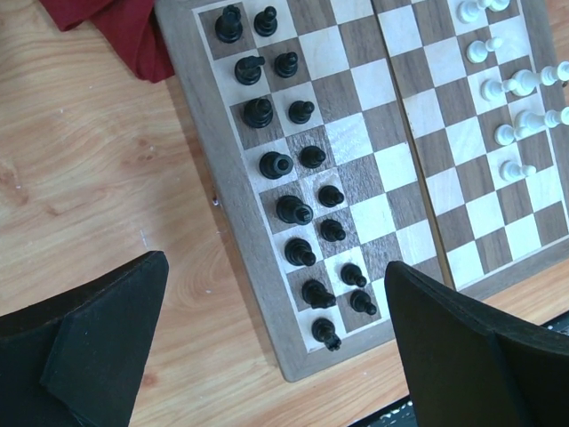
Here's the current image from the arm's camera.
Q: Give me the depth of point x=418, y=144. I need it in millimetres.
A: approximately 287 mm
Q: Depth of point x=243, y=176 from the viewer? I need it in millimetres.
A: approximately 262 mm
Q: Please identify which of point x=157, y=175 and point x=540, y=272 is nearest the camera.
A: point x=157, y=175
Q: What's the range from the camera to point x=375, y=382? I need it in millimetres.
A: approximately 330 mm
Q: the camera and point x=458, y=84 less than 700 mm apart?
A: yep
Q: Depth of point x=471, y=282 from the viewer? I need it in millimetres.
A: approximately 308 mm
